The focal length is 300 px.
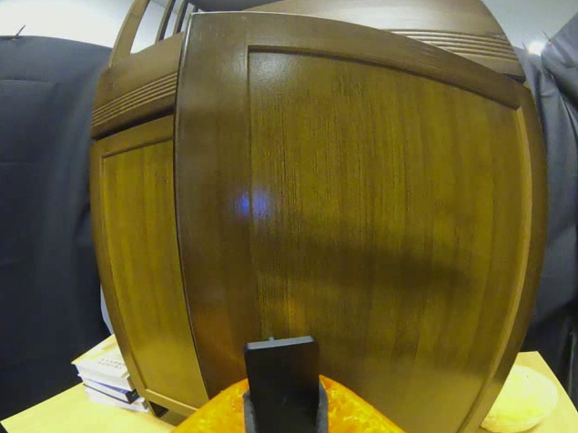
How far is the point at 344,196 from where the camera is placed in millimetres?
147

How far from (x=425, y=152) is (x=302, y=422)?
0.540ft

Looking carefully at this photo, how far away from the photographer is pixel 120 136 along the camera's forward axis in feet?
1.117

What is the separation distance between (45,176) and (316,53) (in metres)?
1.115

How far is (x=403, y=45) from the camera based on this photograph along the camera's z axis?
13.4 cm

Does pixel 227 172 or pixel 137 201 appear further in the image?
pixel 137 201

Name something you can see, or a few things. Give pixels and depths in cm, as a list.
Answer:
- handle [281,404]: 9.8 cm

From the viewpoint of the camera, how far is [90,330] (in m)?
0.881

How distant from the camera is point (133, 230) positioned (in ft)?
1.124

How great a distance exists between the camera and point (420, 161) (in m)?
0.147

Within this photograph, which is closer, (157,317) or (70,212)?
(157,317)

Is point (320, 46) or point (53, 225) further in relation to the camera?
point (53, 225)

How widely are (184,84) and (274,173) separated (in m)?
0.073

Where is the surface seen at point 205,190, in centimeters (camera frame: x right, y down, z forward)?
(-4.0, -1.5, 13.8)

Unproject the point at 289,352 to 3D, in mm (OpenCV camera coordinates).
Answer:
(0, 61, 105)

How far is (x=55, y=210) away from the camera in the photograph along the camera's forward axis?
0.836 m

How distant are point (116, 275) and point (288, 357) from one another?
1.187 ft

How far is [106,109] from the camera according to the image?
0.357 meters
